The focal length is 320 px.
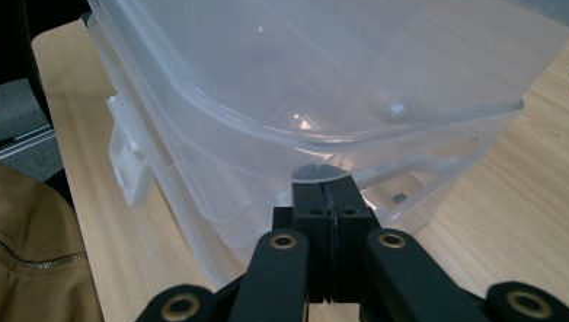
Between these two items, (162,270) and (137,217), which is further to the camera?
(137,217)

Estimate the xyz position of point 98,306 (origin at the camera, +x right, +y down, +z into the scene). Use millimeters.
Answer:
(-163, 128, 276)

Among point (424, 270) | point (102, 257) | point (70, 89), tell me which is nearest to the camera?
point (424, 270)

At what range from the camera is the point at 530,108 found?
0.316m

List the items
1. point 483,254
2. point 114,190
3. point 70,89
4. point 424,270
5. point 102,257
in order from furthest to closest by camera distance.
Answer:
point 70,89
point 114,190
point 102,257
point 483,254
point 424,270

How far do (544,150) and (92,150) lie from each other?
0.451m

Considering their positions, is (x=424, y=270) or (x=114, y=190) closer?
(x=424, y=270)

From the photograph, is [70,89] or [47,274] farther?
[70,89]

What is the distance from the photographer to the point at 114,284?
0.251 m

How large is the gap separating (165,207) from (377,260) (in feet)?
0.850

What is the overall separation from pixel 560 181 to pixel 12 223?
481mm

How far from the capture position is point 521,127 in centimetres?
30.4

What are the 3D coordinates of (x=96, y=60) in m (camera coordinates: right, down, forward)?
(-0.259, -0.139, 0.442)

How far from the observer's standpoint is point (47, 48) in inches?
18.69

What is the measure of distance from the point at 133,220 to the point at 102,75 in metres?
0.239

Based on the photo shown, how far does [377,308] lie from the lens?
6.7 cm

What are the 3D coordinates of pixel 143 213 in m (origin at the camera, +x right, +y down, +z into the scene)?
(-0.128, 0.048, 0.288)

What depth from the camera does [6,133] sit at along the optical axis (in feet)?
4.322

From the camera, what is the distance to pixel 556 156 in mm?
281

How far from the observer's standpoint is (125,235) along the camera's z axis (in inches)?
10.89

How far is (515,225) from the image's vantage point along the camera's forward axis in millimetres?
248

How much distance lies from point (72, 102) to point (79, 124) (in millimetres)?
46

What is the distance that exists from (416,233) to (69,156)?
354 millimetres
